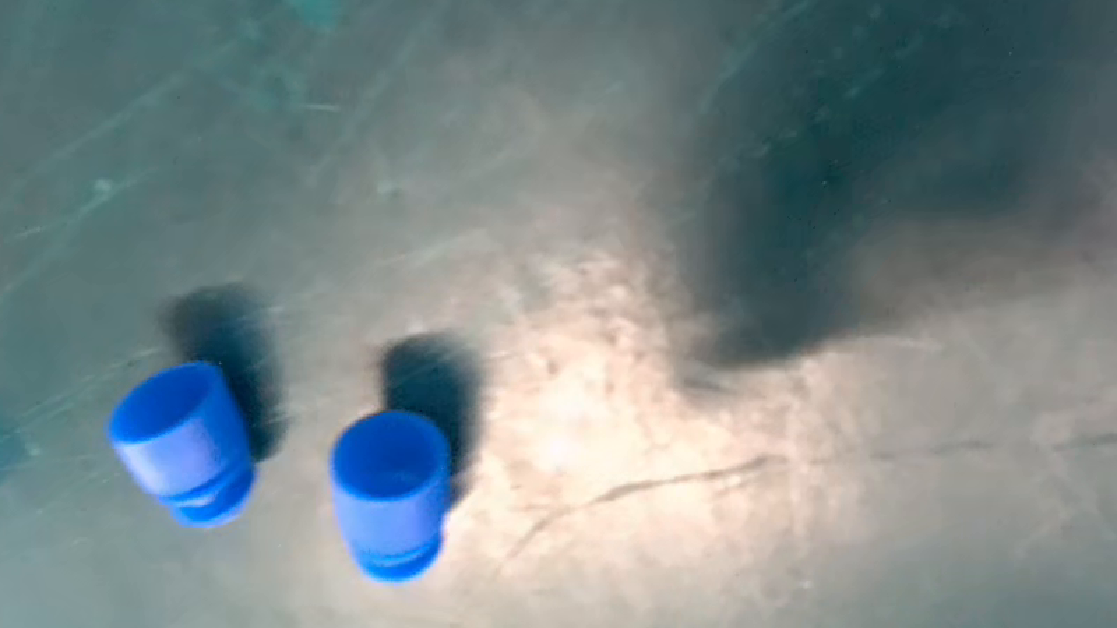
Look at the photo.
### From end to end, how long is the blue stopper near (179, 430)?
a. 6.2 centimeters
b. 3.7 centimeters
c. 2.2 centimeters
c. 2.2 centimeters

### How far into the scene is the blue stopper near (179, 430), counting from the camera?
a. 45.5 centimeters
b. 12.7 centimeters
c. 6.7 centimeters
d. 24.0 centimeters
b. 12.7 centimeters

